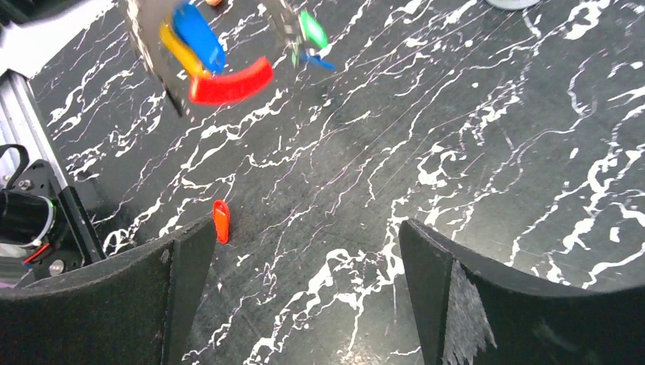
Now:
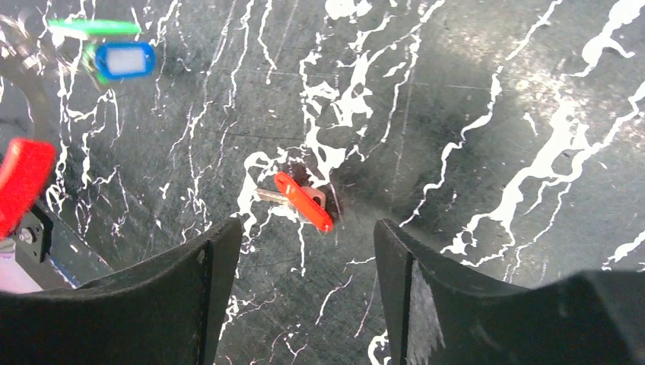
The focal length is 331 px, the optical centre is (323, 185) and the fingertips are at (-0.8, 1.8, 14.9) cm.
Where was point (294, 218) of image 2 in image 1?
[355, 306]
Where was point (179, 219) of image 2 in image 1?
[244, 286]
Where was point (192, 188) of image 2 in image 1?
[269, 263]
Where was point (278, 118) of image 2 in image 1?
[365, 230]
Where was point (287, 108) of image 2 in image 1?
[375, 225]
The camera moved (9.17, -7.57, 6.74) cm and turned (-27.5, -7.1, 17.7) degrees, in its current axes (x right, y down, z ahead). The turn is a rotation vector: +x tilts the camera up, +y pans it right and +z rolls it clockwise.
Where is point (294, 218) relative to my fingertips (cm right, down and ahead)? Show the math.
Same point in image 1: (355, 306)
Lens distortion: small
With the camera's turn undone = (355, 306) rotated by (27.5, 7.1, -17.7) degrees = (405, 124)
Shift in x = 405 - 294 = 111 px
Pixels from centre = 405 - 323 = 82 px
Depth = (focal length · move right - pixels from centre · move ahead) / shift = (331 · 9.17 - 82 · 6.74) / 111 = (3035.27 - 552.68) / 111 = 2482.59 / 111 = 22.4 cm
Right of the camera = (x - centre x) · depth / focal length = (294 - 323) · 22.4 / 331 = -2.0 cm
Down from the camera = (y - centre y) · depth / focal length = (218 - 185) · 22.4 / 331 = 2.2 cm
Offset = (right, down, depth) - fingertips = (-2.0, 2.2, 22.4) - (-0.8, 1.8, 14.9) = (-1.2, 0.4, 7.5) cm
If I closed now, would that point be between the fingertips? no
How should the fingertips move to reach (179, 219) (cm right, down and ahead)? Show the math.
Same point in image 1: (244, 286)
Lens distortion: small
With the camera's turn undone = (244, 286) rotated by (27.5, 7.1, -17.7) degrees = (297, 137)
Shift in x = 297 - 179 = 118 px
Pixels from centre = 297 - 323 = -26 px
Depth = (focal length · move right - pixels from centre · move ahead) / shift = (331 · 9.17 - (-26) · 6.74) / 118 = (3035.27 - (-175.24)) / 118 = 3210.51 / 118 = 27.2 cm
Right of the camera = (x - centre x) · depth / focal length = (179 - 323) · 27.2 / 331 = -11.8 cm
Down from the camera = (y - centre y) · depth / focal length = (219 - 185) · 27.2 / 331 = 2.8 cm
Offset = (right, down, depth) - fingertips = (-11.8, 2.8, 27.2) - (-0.8, 1.8, 14.9) = (-11.0, 1.0, 12.3) cm
If I closed now, would that point be between the fingertips? no
